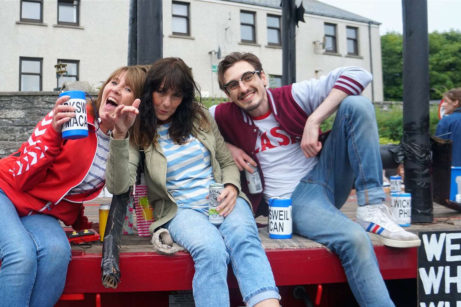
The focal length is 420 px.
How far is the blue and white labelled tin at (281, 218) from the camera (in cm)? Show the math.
Edge pixels: (280, 197), (280, 239)
Actual size ~ 21.4 cm
Size in the image = 239 - 197 = 42 px
Depth = focal length * actual size / size in the image = 420 * 21.4 / 42 = 214.0 cm
